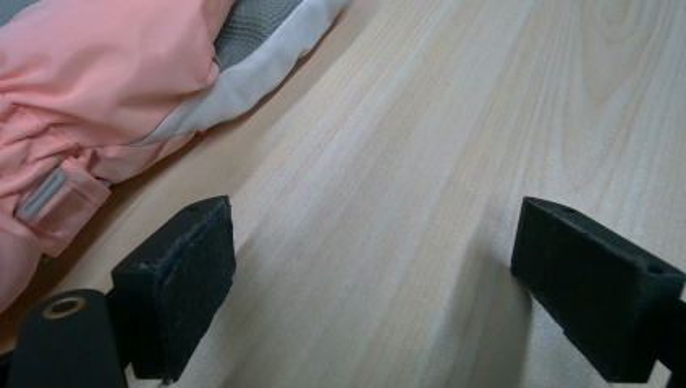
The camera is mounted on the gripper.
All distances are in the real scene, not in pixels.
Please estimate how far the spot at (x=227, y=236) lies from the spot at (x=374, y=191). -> 4.9 cm.
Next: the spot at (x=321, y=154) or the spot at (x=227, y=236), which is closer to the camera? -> The spot at (x=227, y=236).
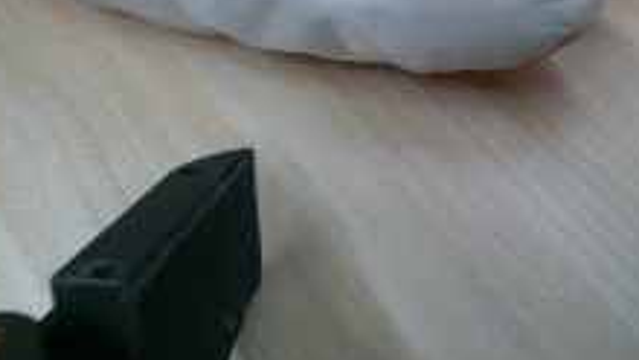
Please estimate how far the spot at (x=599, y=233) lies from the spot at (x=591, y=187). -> 0.8 cm.
